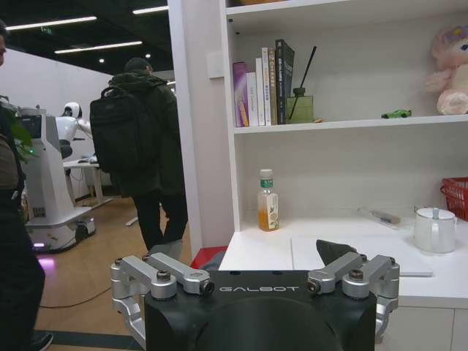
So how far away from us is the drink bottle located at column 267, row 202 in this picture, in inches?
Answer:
Approximately 36.5 inches
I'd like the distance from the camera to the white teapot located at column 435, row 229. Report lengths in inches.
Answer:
Approximately 28.6 inches
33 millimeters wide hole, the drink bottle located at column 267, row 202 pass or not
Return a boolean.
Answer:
False
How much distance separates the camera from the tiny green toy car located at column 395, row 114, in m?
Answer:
Approximately 0.863 meters
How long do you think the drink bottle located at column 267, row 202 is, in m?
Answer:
Approximately 0.202 meters
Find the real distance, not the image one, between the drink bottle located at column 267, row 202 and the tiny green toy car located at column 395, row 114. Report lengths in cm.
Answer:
Approximately 47.3 centimeters
